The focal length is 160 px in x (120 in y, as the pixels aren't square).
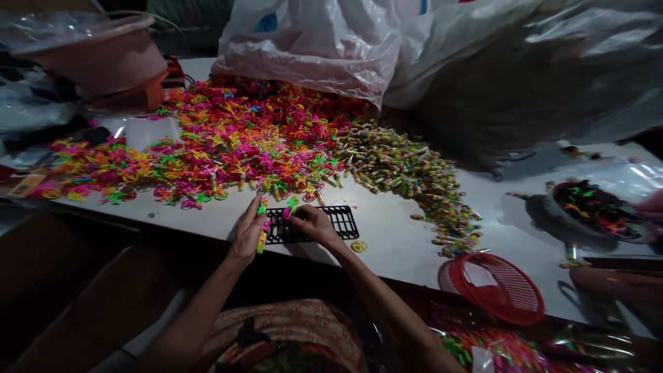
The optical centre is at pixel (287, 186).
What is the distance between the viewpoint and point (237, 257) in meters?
0.243

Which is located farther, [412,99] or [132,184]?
[412,99]

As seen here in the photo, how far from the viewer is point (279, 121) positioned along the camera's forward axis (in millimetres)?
558

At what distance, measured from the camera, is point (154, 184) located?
42.4cm

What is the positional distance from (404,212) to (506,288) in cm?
25.3

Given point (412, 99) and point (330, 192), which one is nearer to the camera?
point (330, 192)

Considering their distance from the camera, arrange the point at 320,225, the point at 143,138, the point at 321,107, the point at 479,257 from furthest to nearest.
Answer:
the point at 321,107, the point at 143,138, the point at 479,257, the point at 320,225

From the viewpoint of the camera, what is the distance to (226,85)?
1.972 feet

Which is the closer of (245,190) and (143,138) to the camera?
(245,190)

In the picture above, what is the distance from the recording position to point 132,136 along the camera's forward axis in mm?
481

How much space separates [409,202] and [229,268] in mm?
478

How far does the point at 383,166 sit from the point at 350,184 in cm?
12.0

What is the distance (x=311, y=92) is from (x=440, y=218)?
0.609m

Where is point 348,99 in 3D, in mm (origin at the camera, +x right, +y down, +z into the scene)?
(201, -379, 540)

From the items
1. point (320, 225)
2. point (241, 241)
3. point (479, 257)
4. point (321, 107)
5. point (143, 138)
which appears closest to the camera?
point (241, 241)

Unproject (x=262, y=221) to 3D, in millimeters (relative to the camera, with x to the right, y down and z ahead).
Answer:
(-40, 77, 280)

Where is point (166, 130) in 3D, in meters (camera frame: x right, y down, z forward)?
(-0.380, -0.241, 0.524)

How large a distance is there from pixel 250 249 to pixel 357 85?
59.1 cm

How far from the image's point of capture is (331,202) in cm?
42.3

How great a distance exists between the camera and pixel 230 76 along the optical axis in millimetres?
577

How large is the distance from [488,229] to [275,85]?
86.0 centimetres

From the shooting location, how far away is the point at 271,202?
1.364 ft

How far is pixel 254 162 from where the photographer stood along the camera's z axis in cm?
46.2
